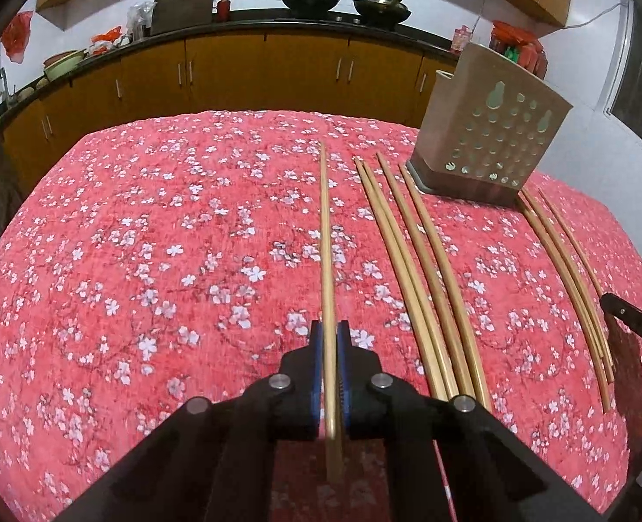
**How far back from the lens is the beige perforated utensil holder at x=487, y=124 (inches)? Number only.**
6.5

**please estimate depth for the wooden chopstick at x=326, y=250
Report lengths in inches. Number only.**
6.1

**how far is the wooden chopstick at x=326, y=250 from the beige perforated utensil holder at x=487, y=124 in real life
Report lengths in inches. Number only.**
6.6

**How far does pixel x=345, y=38 lie from the point of view of this shot (inches)? Number only.**
35.1

**Tell me the distance from the viewpoint to pixel x=527, y=436. Report lengths in inches. Number only.**
3.7

**How far do you reckon pixel x=126, y=373 is from pixel x=414, y=269 (inches)? Number only.**
6.9

